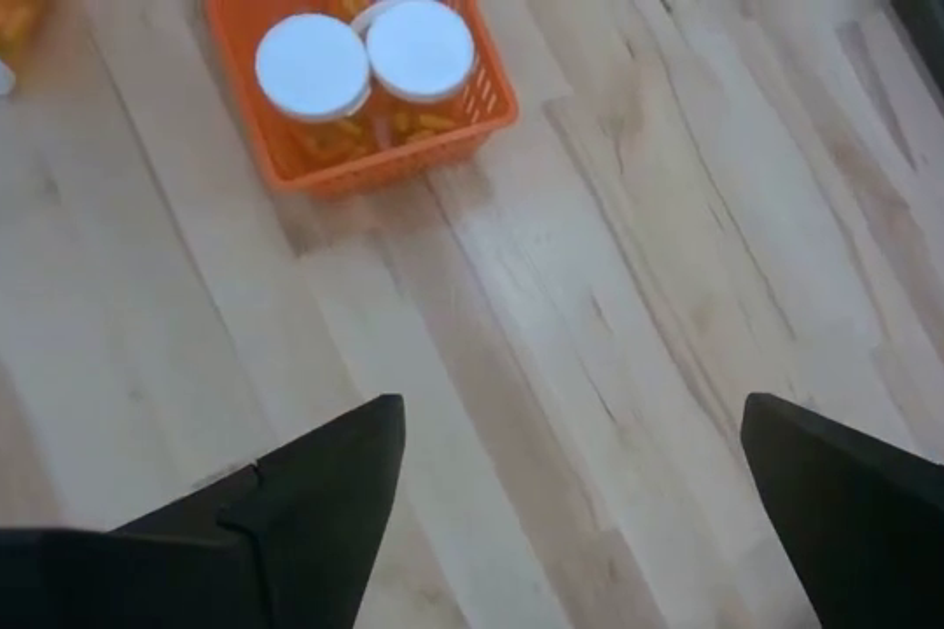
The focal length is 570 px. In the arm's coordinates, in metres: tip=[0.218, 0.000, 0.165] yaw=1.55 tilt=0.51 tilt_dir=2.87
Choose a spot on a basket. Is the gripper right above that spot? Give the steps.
Basket: at (362, 173)
Spot straight below the gripper: (492, 402)
Gap right in the picture ≈ -0.064 m
Gap up in the picture ≈ 0.106 m
Picture right, in the arm's axes = (cos(yaw), sin(yaw)) = (cos(1.55), sin(1.55)) = (0.021, 1.000)
Picture up, in the arm's axes = (-sin(yaw), cos(yaw)) = (-1.000, 0.021)
Move = gap right × picture right + gap up × picture up = -0.064 × (0.021, 1.000) + 0.106 × (-1.000, 0.021) = (-0.107, -0.062) m
Target = tip + move = (0.218, 0.000) + (-0.107, -0.062) = (0.111, -0.062) m
Length of the move = √((-0.107)² + (-0.062)²) = 0.124 m
Lined up (within 0.02 m)? 0.124 ≥ 0.02, so no
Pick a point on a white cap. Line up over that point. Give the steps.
White cap: at (312, 58)
Spot straight below the gripper: (492, 402)
Gap right in the picture ≈ -0.081 m
Gap up in the picture ≈ 0.140 m
Picture right, in the arm's axes = (cos(yaw), sin(yaw)) = (cos(1.55), sin(1.55)) = (0.021, 1.000)
Picture up, in the arm's axes = (-sin(yaw), cos(yaw)) = (-1.000, 0.021)
Move = gap right × picture right + gap up × picture up = -0.081 × (0.021, 1.000) + 0.140 × (-1.000, 0.021) = (-0.142, -0.078) m
Target = tip + move = (0.218, 0.000) + (-0.142, -0.078) = (0.076, -0.078) m
Length of the move = √((-0.142)² + (-0.078)²) = 0.162 m
Lined up before moving (within 0.02 m)? 0.162 ≥ 0.02, so no
